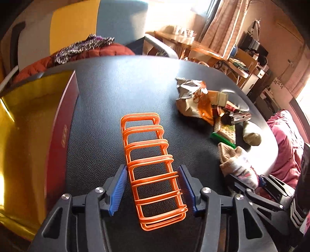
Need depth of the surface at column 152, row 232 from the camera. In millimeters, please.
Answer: ~111 mm
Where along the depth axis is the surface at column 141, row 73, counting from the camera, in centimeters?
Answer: ~29.8 cm
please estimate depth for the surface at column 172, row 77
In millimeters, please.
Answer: ~323 mm
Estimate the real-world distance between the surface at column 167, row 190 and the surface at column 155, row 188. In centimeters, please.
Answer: ~1.7 cm
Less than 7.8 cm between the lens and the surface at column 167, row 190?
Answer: no
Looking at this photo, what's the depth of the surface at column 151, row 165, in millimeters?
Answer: ~164 mm
